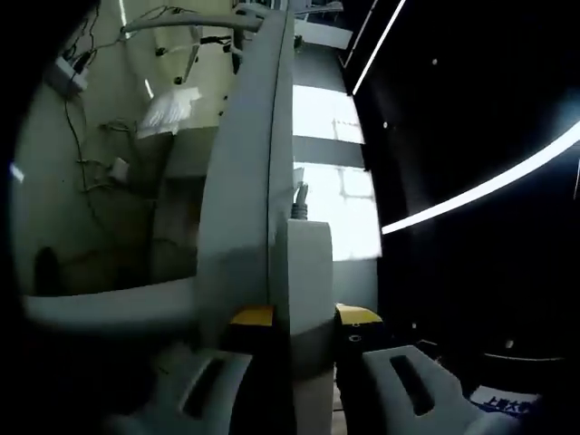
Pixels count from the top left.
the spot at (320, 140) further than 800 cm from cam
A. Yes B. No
B
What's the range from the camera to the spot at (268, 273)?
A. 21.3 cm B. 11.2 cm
B
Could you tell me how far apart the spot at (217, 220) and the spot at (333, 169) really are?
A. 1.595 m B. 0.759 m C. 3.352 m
C
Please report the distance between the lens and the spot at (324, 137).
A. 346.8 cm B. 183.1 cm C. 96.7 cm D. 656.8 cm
A
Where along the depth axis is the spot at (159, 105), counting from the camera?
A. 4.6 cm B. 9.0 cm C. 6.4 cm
B
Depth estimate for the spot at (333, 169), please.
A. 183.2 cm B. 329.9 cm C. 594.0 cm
B
